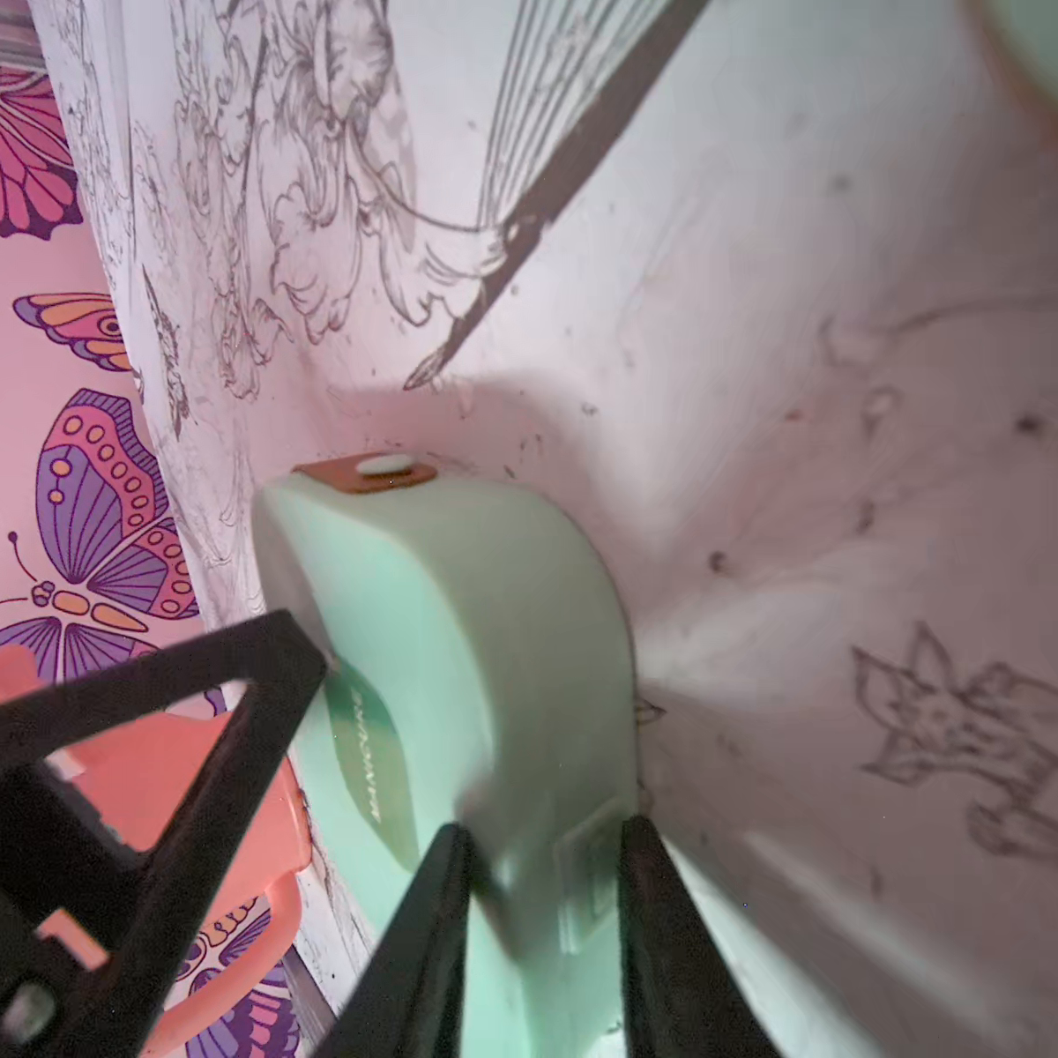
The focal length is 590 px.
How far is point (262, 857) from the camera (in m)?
0.31
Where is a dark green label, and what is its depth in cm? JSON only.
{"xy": [361, 725], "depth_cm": 11.9}
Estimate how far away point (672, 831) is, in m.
0.10
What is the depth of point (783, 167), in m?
0.06
